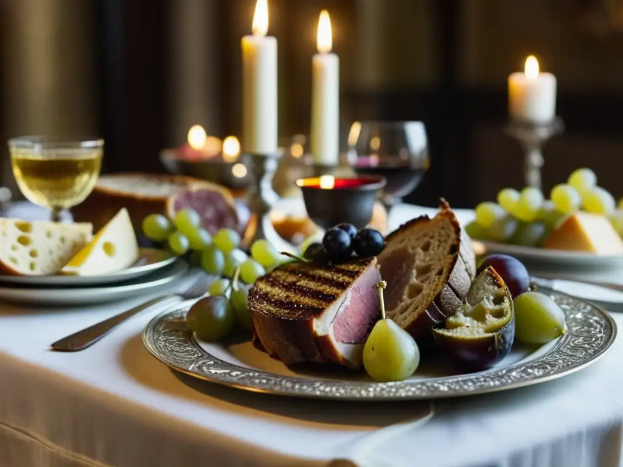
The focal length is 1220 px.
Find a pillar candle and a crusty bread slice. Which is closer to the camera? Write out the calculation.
Pillar candle: at (325, 98), depth ~ 111.7 cm
Crusty bread slice: at (426, 272), depth ~ 76.3 cm
Comparison: 76.3 < 111.7
Closer to the camera: crusty bread slice
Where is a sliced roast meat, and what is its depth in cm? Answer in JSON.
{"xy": [316, 311], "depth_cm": 70.8}
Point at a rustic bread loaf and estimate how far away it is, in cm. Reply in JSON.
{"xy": [141, 197], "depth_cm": 116.4}
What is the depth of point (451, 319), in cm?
72.2
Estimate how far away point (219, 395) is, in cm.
67.9
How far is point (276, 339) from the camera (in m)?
0.718
